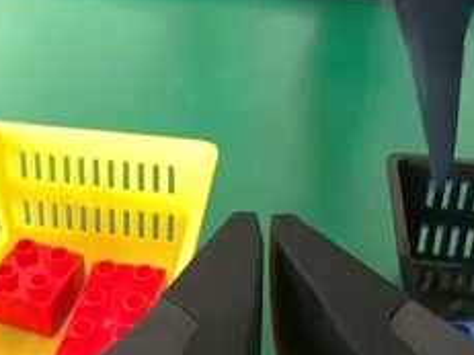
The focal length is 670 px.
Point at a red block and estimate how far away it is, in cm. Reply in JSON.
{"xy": [31, 284], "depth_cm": 27.7}
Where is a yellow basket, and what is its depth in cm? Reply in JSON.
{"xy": [91, 191], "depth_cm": 31.3}
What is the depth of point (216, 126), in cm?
42.4
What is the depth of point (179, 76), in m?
0.477
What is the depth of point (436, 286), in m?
0.300
